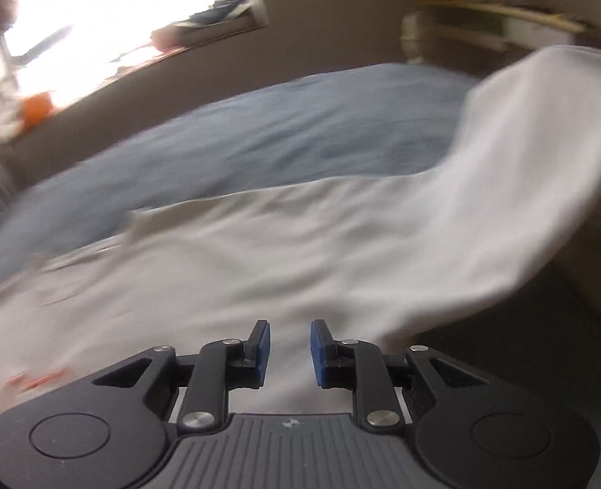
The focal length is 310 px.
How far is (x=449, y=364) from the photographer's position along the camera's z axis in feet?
0.254

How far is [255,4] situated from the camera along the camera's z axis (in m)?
1.035

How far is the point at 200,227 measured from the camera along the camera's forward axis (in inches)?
10.72

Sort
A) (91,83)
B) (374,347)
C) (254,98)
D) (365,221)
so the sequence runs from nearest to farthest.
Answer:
(374,347) → (365,221) → (254,98) → (91,83)

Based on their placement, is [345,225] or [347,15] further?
[347,15]

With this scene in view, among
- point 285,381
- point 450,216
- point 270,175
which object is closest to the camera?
point 285,381

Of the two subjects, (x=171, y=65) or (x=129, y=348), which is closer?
(x=129, y=348)

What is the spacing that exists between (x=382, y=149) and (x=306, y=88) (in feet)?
0.981

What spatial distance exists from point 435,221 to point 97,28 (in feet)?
7.094

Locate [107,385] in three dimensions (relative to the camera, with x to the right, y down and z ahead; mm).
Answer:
(-49, 35, 64)

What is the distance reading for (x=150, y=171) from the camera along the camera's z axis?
1.363ft

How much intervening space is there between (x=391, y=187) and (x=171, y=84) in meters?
1.225

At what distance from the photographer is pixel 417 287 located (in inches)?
6.44

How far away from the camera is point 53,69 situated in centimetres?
132.6

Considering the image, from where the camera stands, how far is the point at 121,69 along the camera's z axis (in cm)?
150.2

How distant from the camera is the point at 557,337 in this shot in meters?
0.129

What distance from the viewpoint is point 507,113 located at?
15.7 cm

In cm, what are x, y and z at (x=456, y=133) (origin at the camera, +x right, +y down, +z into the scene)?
(18.1, -12.9, 32.1)

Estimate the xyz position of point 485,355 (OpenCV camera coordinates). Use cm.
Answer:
(9.6, 5.6, 13.7)

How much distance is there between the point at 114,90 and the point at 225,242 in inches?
50.01

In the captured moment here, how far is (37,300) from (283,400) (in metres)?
0.296

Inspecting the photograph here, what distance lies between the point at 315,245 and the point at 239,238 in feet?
0.215

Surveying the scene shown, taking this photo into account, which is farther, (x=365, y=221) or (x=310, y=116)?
(x=310, y=116)
